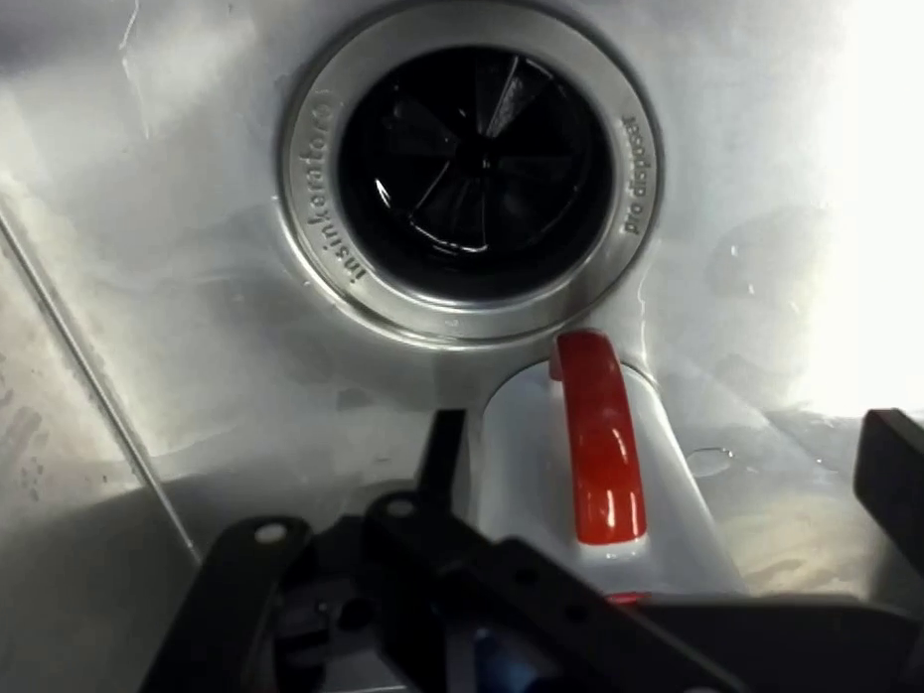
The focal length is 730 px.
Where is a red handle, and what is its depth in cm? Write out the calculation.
Position in the image: (605, 446)
Edges: (569, 441), (634, 431)
Apparent size = sqrt((634 - 569)^2 + (441 - 431)^2) = 66 px
Physical size ≈ 1.6 cm
Depth = focal length * physical size / apparent size = 730 * 1.6 / 66 = 17.7 cm
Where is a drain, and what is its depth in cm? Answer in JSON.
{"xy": [476, 167], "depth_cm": 24.4}
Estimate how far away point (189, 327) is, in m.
0.25
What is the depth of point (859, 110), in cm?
21.7
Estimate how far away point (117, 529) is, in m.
0.27
